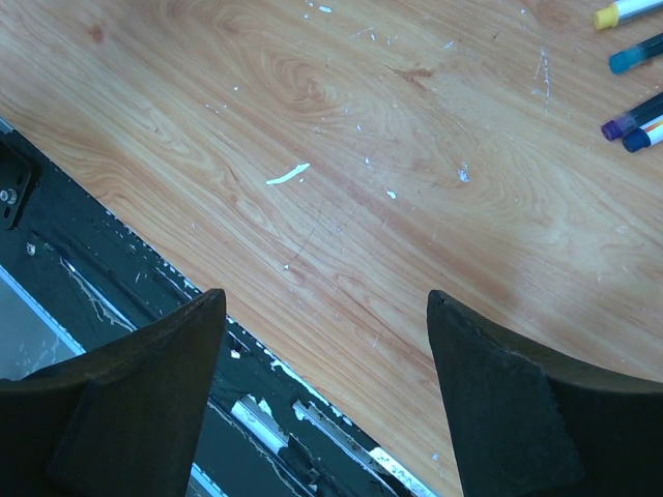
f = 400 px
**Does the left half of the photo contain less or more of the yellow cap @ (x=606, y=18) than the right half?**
less

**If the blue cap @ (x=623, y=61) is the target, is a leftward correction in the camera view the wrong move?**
yes

